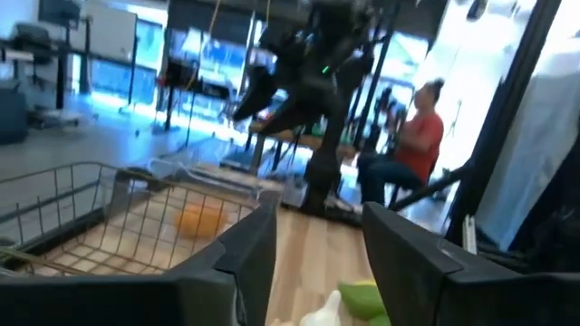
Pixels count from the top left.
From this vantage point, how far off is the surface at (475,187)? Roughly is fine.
roughly 73cm

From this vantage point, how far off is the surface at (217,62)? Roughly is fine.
roughly 407cm

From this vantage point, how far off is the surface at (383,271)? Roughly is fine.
roughly 9cm

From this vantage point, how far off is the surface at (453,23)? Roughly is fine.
roughly 325cm

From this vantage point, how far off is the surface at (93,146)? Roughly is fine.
roughly 331cm

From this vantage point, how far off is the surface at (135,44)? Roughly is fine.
roughly 405cm

